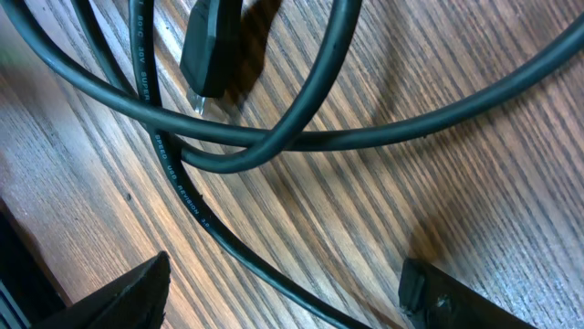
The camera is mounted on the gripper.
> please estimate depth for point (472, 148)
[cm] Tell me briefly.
From the lens, point (472, 148) is about 9 centimeters away.
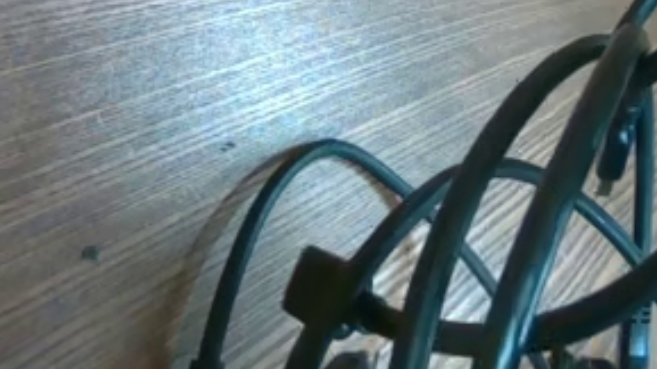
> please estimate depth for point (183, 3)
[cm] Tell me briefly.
From the lens, point (183, 3) is about 22 centimeters away.
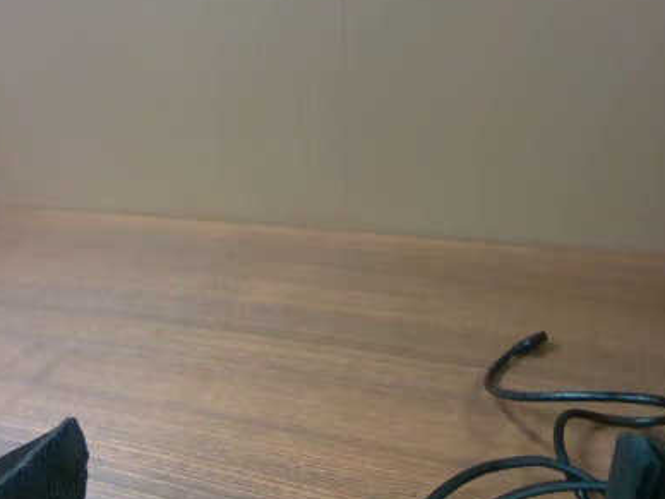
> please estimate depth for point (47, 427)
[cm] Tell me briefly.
From the lens, point (47, 427) is about 38 centimeters away.
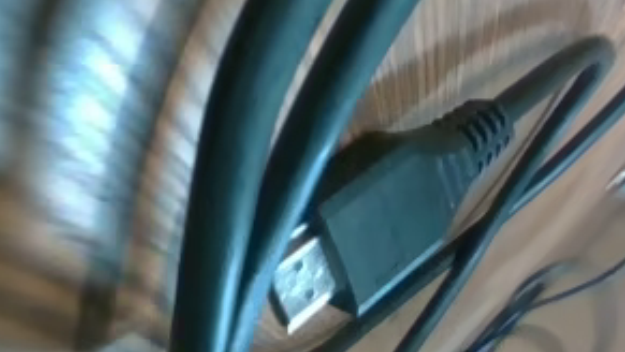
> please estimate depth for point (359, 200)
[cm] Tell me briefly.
From the lens, point (359, 200) is about 12 centimeters away.
